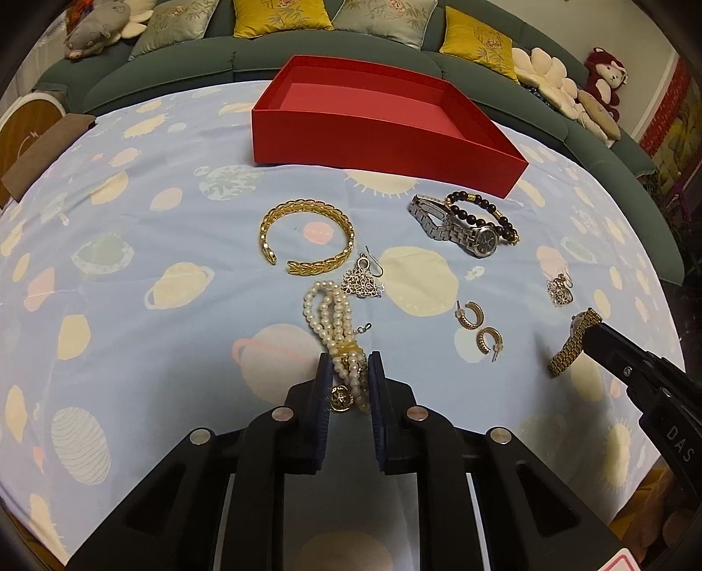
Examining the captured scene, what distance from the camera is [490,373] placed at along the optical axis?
0.140 meters

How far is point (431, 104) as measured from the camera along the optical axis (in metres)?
0.336

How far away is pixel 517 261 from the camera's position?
0.190m

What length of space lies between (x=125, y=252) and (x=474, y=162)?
0.279m

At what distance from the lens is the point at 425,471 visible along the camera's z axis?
56mm

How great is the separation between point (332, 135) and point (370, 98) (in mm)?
207

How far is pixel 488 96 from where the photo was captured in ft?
2.321

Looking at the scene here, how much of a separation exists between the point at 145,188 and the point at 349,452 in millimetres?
245

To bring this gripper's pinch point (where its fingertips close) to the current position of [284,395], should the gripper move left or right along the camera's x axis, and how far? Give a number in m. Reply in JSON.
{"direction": "left", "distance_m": 0.031}

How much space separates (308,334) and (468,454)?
9.3 centimetres

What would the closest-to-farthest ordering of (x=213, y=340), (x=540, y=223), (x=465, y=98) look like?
(x=213, y=340), (x=540, y=223), (x=465, y=98)

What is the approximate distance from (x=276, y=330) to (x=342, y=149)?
5.67 inches

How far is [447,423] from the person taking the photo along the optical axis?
72mm

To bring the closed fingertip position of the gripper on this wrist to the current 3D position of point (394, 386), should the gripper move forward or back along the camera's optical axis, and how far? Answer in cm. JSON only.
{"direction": "back", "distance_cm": 3.6}

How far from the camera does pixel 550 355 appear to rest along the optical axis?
0.500 ft

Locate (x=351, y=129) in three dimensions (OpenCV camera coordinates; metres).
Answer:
(-0.001, -0.120, 0.172)

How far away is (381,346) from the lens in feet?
0.453

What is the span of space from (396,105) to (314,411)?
0.382 m

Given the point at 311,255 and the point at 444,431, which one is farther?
the point at 311,255

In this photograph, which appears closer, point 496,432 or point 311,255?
point 496,432

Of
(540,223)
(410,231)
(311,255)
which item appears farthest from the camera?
(540,223)

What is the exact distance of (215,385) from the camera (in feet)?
0.372

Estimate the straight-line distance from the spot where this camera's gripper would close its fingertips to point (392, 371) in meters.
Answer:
0.021

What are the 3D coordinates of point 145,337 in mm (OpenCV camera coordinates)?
(-113, 23, 115)

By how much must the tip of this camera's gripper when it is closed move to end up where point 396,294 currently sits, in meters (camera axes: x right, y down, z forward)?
(0.025, -0.035, 0.024)

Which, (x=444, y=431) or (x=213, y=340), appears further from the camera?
(x=213, y=340)

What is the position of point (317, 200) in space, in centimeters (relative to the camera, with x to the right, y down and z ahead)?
(-2.4, -6.5, 18.0)
